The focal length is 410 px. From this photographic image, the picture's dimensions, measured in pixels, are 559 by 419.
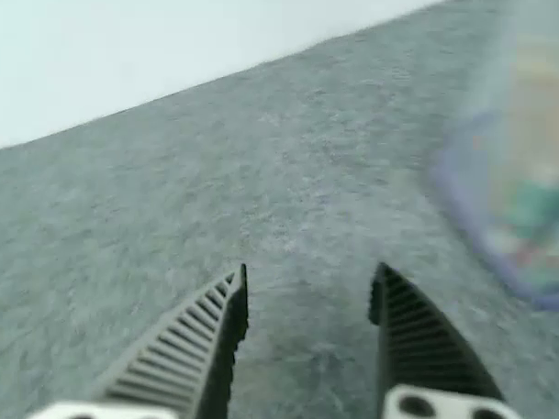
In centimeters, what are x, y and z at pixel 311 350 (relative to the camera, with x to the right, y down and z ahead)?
(2.1, 9.4, 27.6)

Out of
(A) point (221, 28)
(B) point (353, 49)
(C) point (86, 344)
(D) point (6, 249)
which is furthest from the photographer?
(B) point (353, 49)

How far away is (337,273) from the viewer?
1.028 ft

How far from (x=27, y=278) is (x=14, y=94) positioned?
0.671ft

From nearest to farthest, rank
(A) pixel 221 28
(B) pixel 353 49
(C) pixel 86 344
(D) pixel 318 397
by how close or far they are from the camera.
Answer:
(D) pixel 318 397 < (C) pixel 86 344 < (A) pixel 221 28 < (B) pixel 353 49

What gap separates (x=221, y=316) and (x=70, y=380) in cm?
22.8

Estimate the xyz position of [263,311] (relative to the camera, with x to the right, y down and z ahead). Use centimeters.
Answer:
(-1.1, 7.3, 29.8)

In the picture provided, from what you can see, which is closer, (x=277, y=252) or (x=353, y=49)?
(x=277, y=252)

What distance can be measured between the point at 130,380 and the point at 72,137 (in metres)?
0.436

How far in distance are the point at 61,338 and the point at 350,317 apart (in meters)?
0.205

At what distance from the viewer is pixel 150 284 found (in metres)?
0.320

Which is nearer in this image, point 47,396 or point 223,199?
point 47,396

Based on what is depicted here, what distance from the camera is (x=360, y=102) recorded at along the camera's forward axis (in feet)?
1.485

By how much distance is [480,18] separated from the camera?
0.549 metres

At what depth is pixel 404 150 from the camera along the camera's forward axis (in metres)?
0.396

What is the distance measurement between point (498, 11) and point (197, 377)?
64.2cm

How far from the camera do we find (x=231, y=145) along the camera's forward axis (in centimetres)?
42.3

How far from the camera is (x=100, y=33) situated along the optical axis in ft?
1.391

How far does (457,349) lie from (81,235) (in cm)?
34.0

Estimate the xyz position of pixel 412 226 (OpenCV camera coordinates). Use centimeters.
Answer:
(10.8, 1.3, 33.7)

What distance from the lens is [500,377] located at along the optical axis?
25.6cm

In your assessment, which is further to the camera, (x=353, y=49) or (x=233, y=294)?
(x=353, y=49)

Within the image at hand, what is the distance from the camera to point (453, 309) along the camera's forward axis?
287mm
